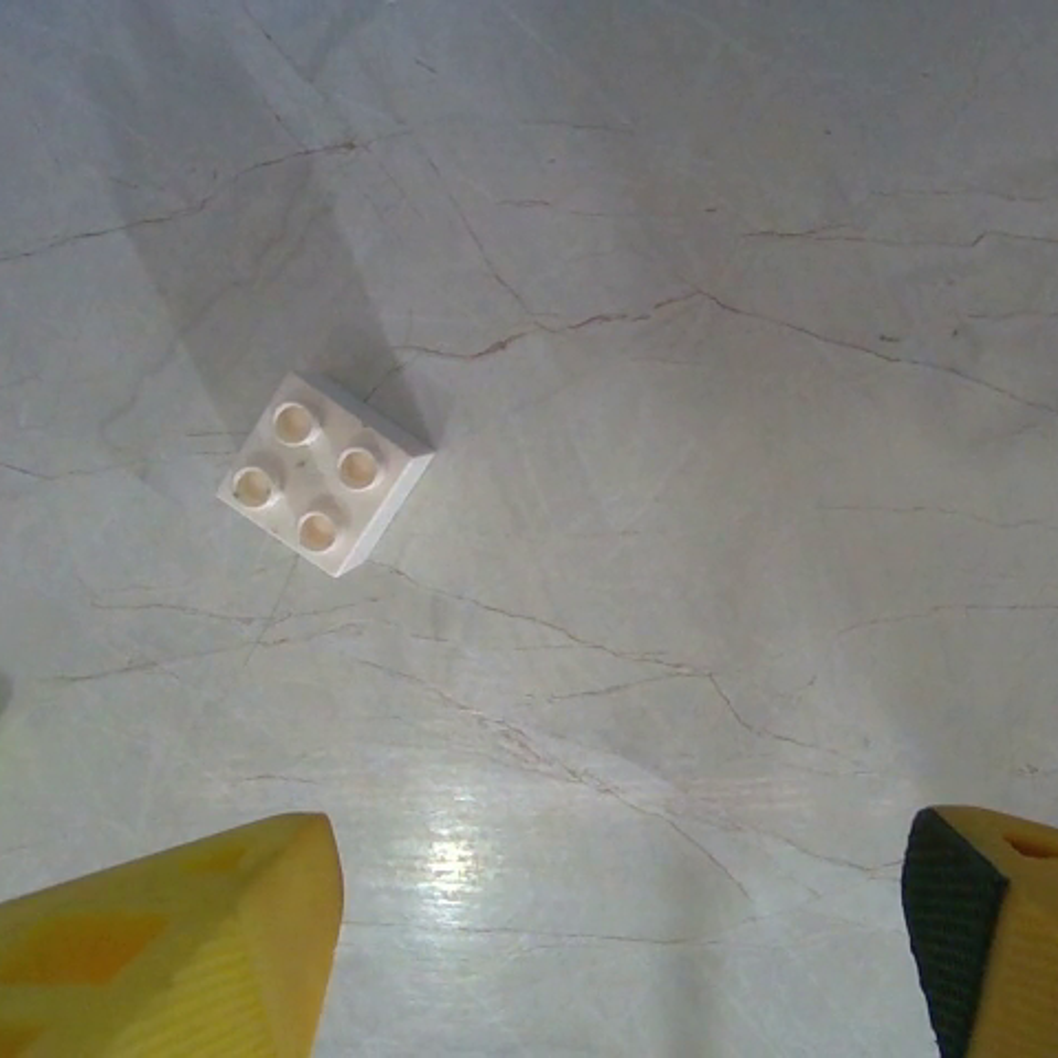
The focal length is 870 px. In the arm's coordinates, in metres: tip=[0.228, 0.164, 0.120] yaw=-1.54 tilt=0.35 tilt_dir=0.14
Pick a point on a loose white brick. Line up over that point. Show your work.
Loose white brick: at (325, 472)
Going straight down, the gripper lands at: (639, 631)
Offset right in the image ≈ -0.064 m
Offset up in the image ≈ 0.039 m
Image right, in the arm's axes = (cos(yaw), sin(yaw)) = (cos(-1.54), sin(-1.54)) = (0.031, -1.000)
Image up, in the arm's axes = (-sin(yaw), cos(yaw)) = (1.000, 0.031)
Move = offset right · image right + offset up · image up = -0.064 · (0.031, -1.000) + 0.039 · (1.000, 0.031) = (0.037, 0.065) m
Goal = tip + move = (0.228, 0.164) + (0.037, 0.065) = (0.265, 0.229) m
Distance to move = √(0.037² + 0.065²) = 0.075 m
Lined up already (within 0.02 m)? 0.075 ≥ 0.02, so no
